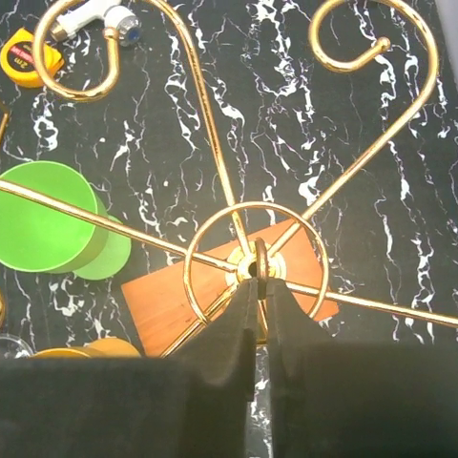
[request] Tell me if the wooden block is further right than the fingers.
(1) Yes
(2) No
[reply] 2
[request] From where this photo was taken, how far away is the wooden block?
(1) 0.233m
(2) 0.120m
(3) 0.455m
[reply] 3
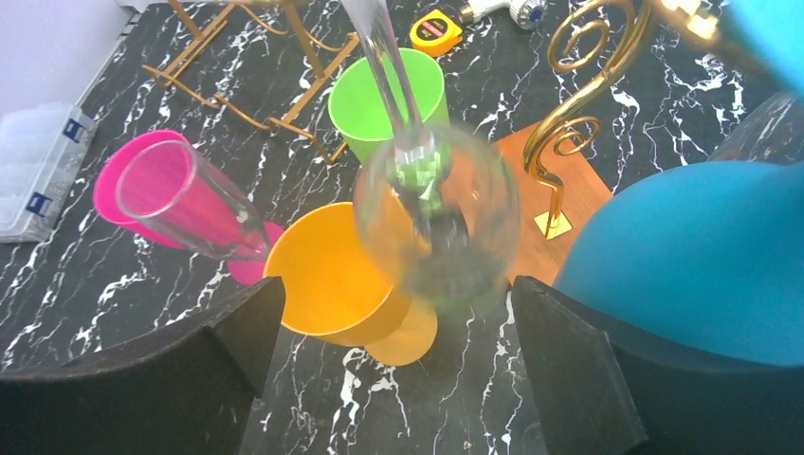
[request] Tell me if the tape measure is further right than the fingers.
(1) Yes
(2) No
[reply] 1
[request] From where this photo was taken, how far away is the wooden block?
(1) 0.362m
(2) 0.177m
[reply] 1
